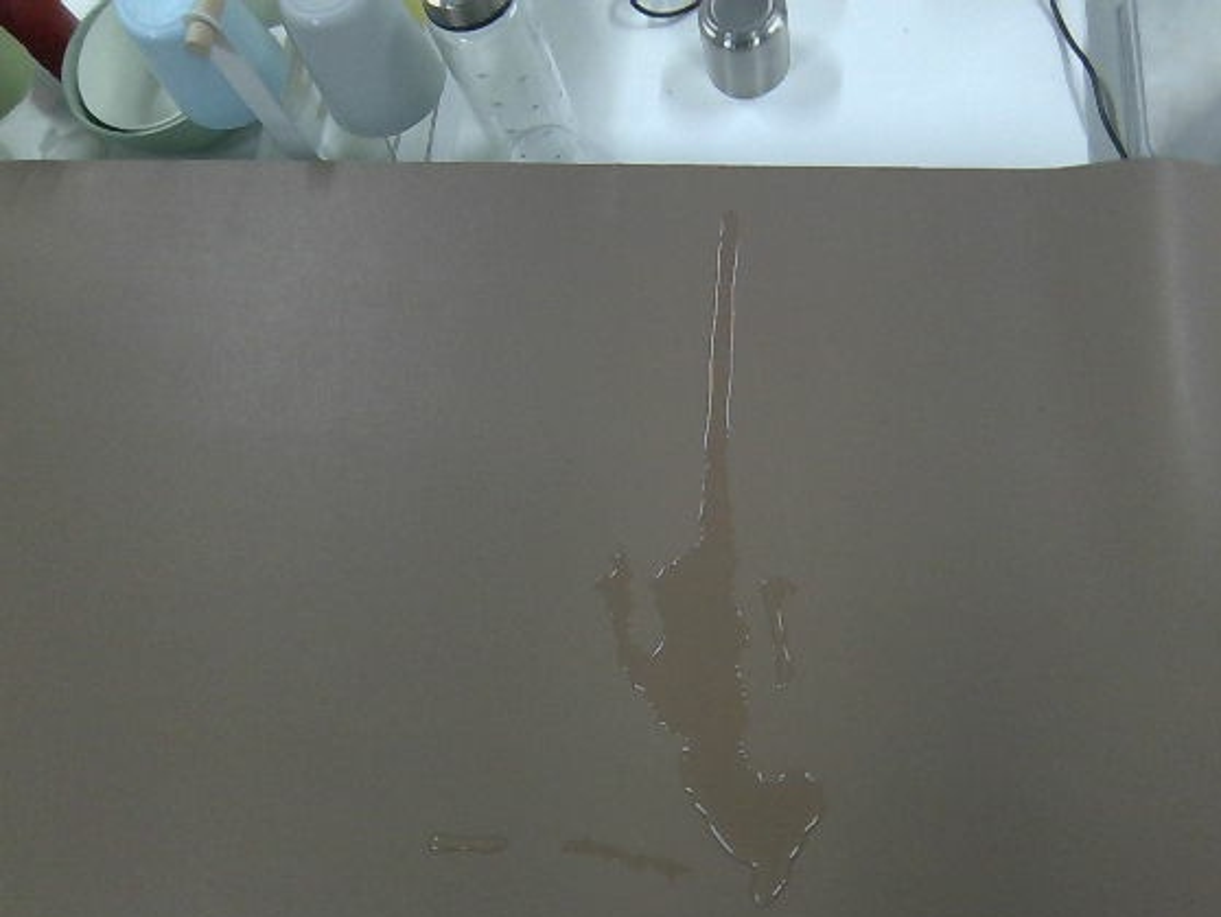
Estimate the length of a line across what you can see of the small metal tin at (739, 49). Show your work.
Real size ≈ 5.4 cm
Edges: (705, 49), (788, 49)
Apparent size = 788 − 705 = 83 px
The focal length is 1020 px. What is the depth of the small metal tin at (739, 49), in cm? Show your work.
Depth = focal length × real size / apparent size = 1020 × 5.4 / 83 = 66.4 cm
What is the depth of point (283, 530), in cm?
53.4
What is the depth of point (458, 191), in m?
0.569
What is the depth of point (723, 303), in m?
0.533
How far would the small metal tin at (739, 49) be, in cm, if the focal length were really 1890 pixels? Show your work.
Depth = focal length × real size / apparent size = 1890 × 5.4 / 83 = 123.0 cm
